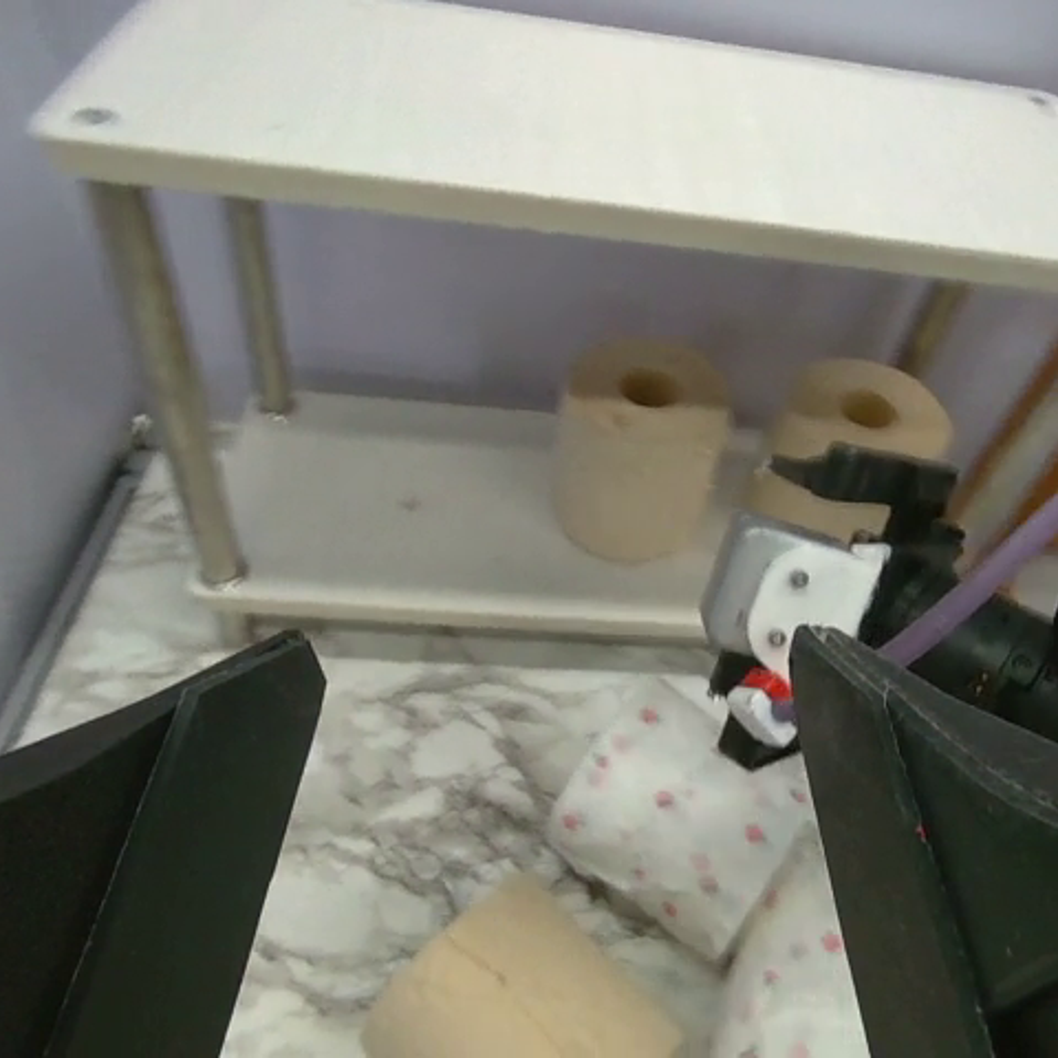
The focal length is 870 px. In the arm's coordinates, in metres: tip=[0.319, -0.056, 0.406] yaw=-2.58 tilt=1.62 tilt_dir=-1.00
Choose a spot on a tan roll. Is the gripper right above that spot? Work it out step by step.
Tan roll: pixel (514, 981)
Going straight down, the gripper lands at: (530, 777)
Error right in the image: about 0.011 m
Error up in the image: about 0.025 m (as if seen from straight overhead; perspective puts the point's pixel below the landing spot)
Image right, in the arm's axes = (cos(yaw), sin(yaw)) = (cos(-2.58), sin(-2.58)) = (-0.846, -0.533)
Image up, in the arm's axes = (-sin(yaw), cos(yaw)) = (0.533, -0.846)
Move = error right * image right + error up * image up = 0.011 * (-0.846, -0.533) + 0.025 * (0.533, -0.846) = (0.004, -0.027) m
Goal = tip + move = (0.319, -0.056) + (0.004, -0.027) = (0.323, -0.083) m
Distance to move = sqrt(0.004^2 + (-0.027)^2) = 0.027 m
Lined up (within 0.02 m)? 0.027 >= 0.02, so no
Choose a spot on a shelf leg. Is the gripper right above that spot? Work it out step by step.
Shelf leg: pixel (124, 210)
Going straight down, the gripper lands at: (530, 777)
Error right in the image: about -0.178 m
Error up in the image: about 0.256 m
Image right, in the arm's axes = (cos(yaw), sin(yaw)) = (cos(-2.58), sin(-2.58)) = (-0.846, -0.533)
Image up, in the arm's axes = (-sin(yaw), cos(yaw)) = (0.533, -0.846)
Move = error right * image right + error up * image up = -0.178 * (-0.846, -0.533) + 0.256 * (0.533, -0.846) = (0.287, -0.122) m
Goal = tip + move = (0.319, -0.056) + (0.287, -0.122) = (0.606, -0.178) m
Distance to move = sqrt(0.287^2 + (-0.122)^2) = 0.312 m
Lined up (within 0.02 m)? 0.312 >= 0.02, so no
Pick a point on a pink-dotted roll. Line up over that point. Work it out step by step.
Pink-dotted roll: pixel (686, 832)
Going straight down, the gripper lands at: (530, 777)
Error right in the image: about 0.097 m
Error up in the image: about 0.104 m (as if seen from straight overhead; perspective puts the point's pixel below the landing spot)
Image right, in the arm's axes = (cos(yaw), sin(yaw)) = (cos(-2.58), sin(-2.58)) = (-0.846, -0.533)
Image up, in the arm's axes = (-sin(yaw), cos(yaw)) = (0.533, -0.846)
Move = error right * image right + error up * image up = 0.097 * (-0.846, -0.533) + 0.104 * (0.533, -0.846) = (-0.027, -0.140) m
Goal = tip + move = (0.319, -0.056) + (-0.027, -0.140) = (0.292, -0.196) m
Distance to move = sqrt((-0.027)^2 + (-0.140)^2) = 0.143 m
Lined up already (within 0.02 m)? 0.143 >= 0.02, so no
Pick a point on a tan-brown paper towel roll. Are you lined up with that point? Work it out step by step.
Tan-brown paper towel roll: pixel (642, 417)
Going straight down, the gripper lands at: (530, 777)
Error right in the image: about 0.069 m
Error up in the image: about 0.331 m
Image right, in the arm's axes = (cos(yaw), sin(yaw)) = (cos(-2.58), sin(-2.58)) = (-0.846, -0.533)
Image up, in the arm's axes = (-sin(yaw), cos(yaw)) = (0.533, -0.846)
Move = error right * image right + error up * image up = 0.069 * (-0.846, -0.533) + 0.331 * (0.533, -0.846) = (0.118, -0.317) m
Goal = tip + move = (0.319, -0.056) + (0.118, -0.317) = (0.437, -0.373) m
Distance to move = sqrt(0.118^2 + (-0.317)^2) = 0.338 m
Lined up (within 0.02 m)? 0.338 >= 0.02, so no
